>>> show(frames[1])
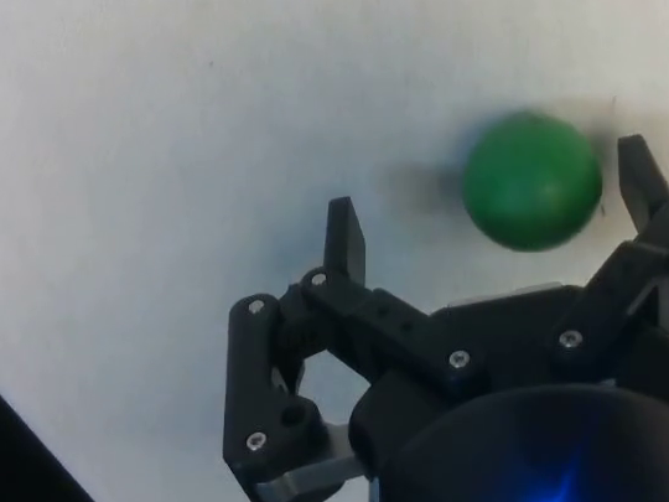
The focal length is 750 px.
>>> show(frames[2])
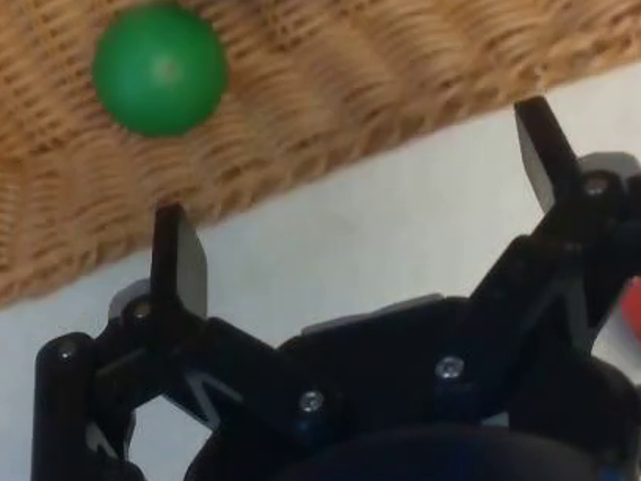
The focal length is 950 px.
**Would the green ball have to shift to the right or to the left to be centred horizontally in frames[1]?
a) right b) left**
b) left

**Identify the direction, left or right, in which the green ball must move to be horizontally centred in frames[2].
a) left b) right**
b) right

